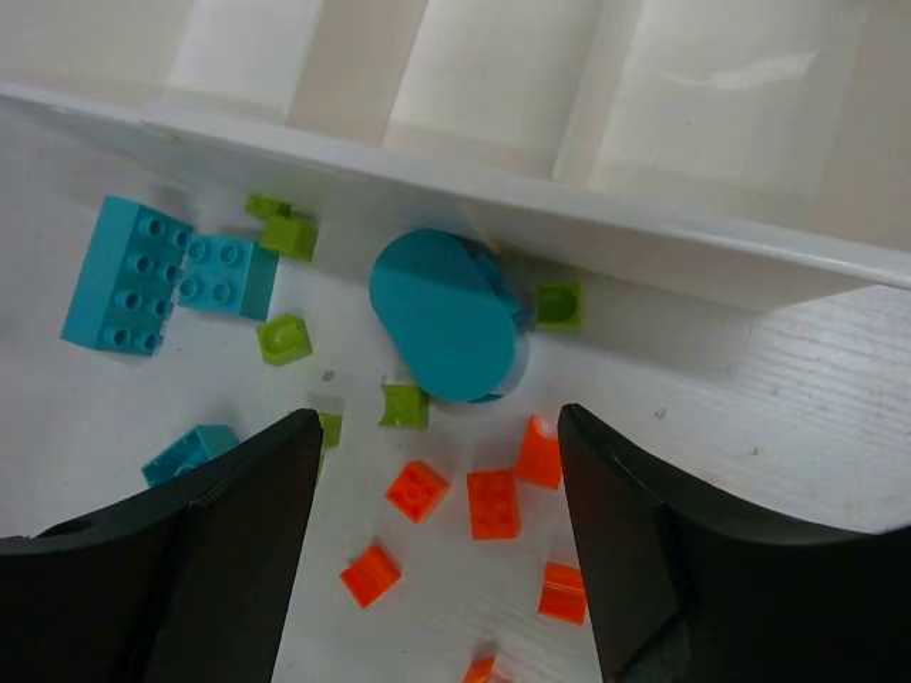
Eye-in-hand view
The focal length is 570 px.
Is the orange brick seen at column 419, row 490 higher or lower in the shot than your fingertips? The orange brick seen at column 419, row 490 is lower in the shot.
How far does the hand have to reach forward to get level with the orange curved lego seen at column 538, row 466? 11 mm in the pointing direction.
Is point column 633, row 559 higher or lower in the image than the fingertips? In the image, point column 633, row 559 appears lower than the fingertips.
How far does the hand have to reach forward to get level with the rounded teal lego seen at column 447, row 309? 49 mm in the pointing direction.
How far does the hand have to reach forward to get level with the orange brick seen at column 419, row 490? 9 mm in the pointing direction.
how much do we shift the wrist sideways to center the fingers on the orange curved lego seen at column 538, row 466 About 33 mm right.
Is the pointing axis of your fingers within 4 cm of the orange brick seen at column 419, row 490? no
